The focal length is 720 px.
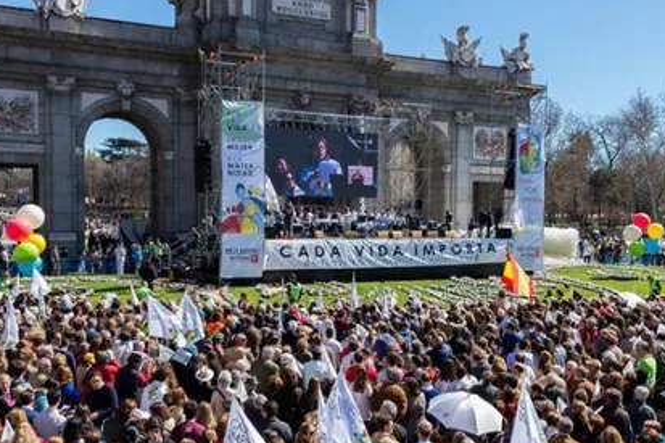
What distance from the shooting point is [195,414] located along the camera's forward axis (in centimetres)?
769

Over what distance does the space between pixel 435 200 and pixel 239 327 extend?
31.5 meters

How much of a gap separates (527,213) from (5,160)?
75.7 feet

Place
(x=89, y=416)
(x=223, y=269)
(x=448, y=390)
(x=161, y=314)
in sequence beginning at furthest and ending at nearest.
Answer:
(x=223, y=269)
(x=161, y=314)
(x=448, y=390)
(x=89, y=416)

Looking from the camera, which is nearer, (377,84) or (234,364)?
(234,364)

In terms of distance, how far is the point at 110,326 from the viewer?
44.6ft

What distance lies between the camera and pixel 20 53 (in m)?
32.3

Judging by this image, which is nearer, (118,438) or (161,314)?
(118,438)

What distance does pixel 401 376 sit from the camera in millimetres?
9501

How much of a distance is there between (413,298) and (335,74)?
21685 mm

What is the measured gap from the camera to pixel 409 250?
2970cm

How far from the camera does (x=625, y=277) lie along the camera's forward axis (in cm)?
3272

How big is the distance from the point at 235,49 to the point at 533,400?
95.2ft

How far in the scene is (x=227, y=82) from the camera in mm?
34501

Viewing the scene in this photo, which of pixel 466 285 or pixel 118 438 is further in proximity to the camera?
pixel 466 285

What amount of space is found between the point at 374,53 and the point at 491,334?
90.0ft

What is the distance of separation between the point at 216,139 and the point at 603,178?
53.5 m

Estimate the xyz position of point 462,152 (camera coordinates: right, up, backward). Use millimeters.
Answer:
(7840, 4159, -43097)

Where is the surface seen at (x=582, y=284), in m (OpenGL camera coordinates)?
(10.45, -2.63, -29.94)

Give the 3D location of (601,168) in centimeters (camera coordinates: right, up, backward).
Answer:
(2896, 572, -7713)

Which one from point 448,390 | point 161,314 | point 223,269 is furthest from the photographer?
point 223,269

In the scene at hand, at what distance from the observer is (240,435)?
20.4 ft

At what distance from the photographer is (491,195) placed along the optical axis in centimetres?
4481
